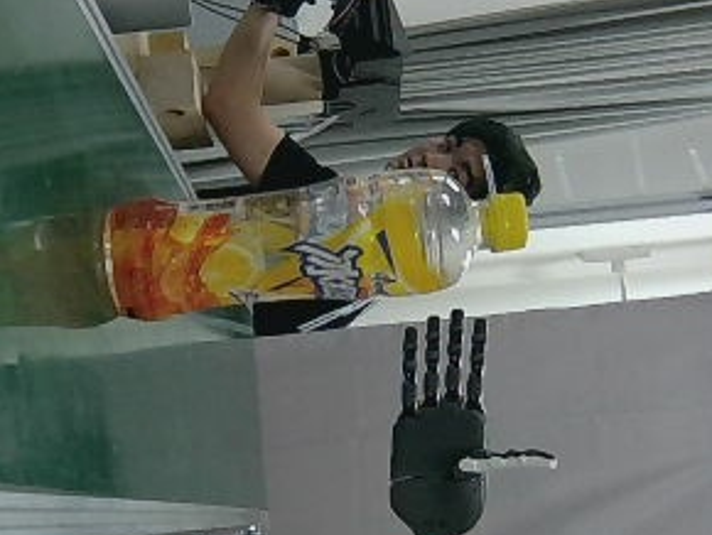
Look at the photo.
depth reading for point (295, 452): 1.68 m
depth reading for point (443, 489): 1.00 m
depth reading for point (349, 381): 1.69 m
